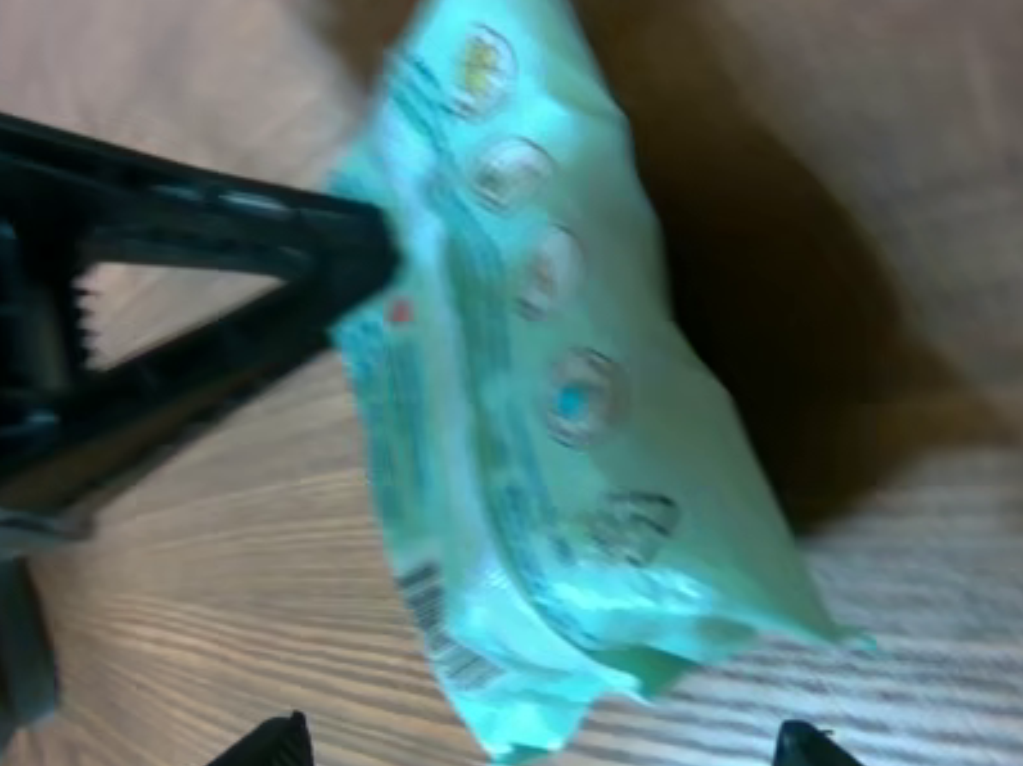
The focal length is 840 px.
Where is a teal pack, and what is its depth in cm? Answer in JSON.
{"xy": [595, 556], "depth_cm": 11.0}
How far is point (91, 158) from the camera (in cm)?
13.4
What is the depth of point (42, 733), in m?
0.641
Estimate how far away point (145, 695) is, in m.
0.408
